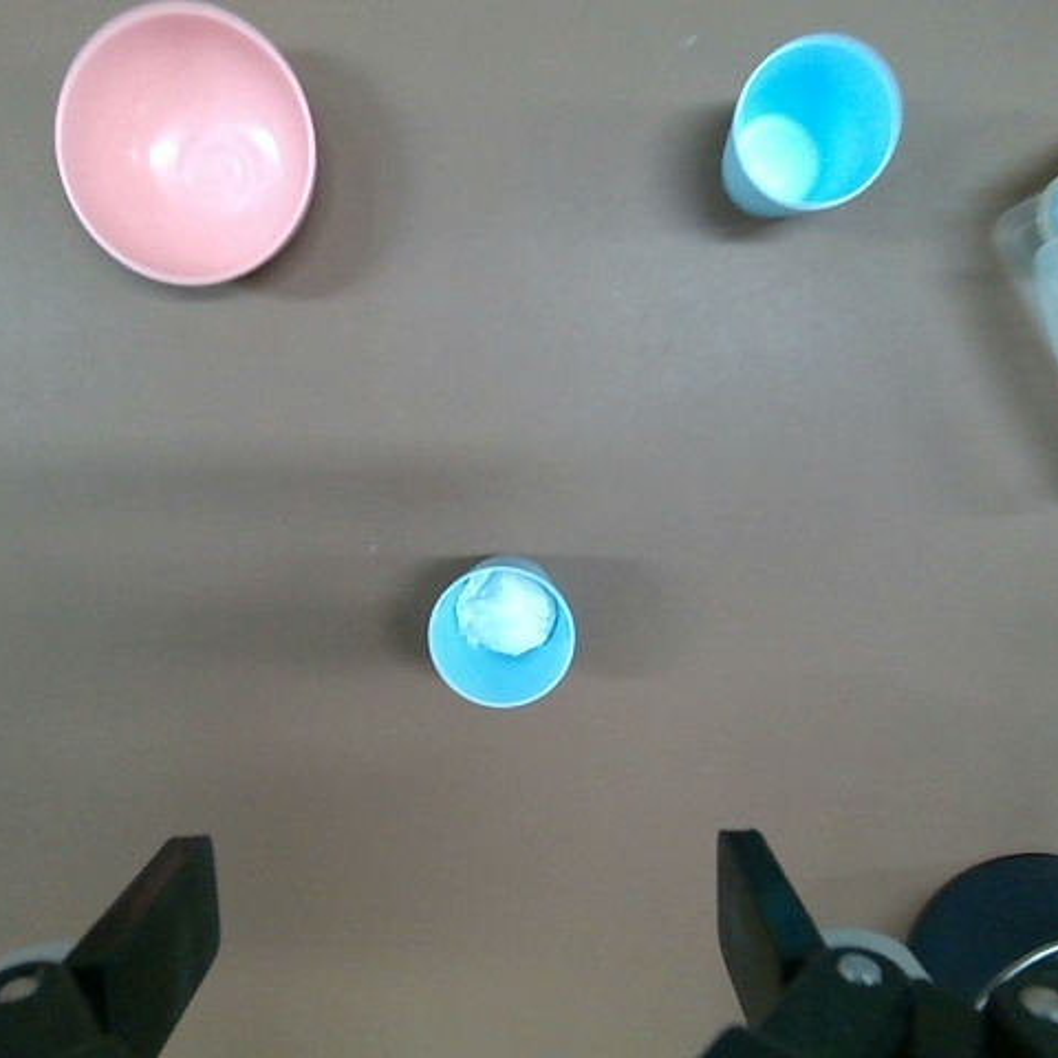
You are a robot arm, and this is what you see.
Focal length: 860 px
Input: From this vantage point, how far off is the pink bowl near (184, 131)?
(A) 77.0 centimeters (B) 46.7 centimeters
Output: B
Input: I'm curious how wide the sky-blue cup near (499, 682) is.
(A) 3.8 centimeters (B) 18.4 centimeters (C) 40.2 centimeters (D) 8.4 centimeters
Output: D
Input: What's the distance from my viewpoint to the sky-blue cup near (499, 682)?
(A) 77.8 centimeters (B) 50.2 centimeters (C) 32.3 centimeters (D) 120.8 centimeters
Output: B
